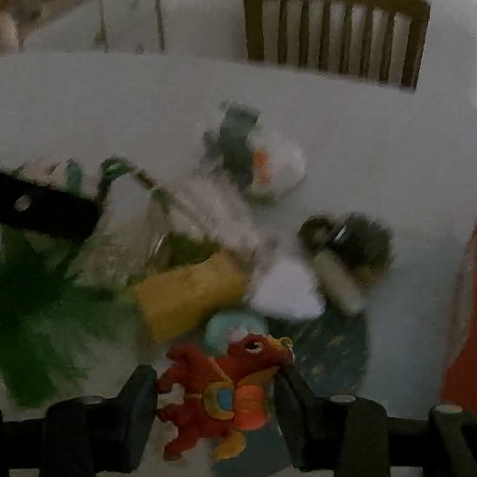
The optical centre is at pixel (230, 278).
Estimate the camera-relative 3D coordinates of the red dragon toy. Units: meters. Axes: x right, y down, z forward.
(0.002, 0.037, 0.123)

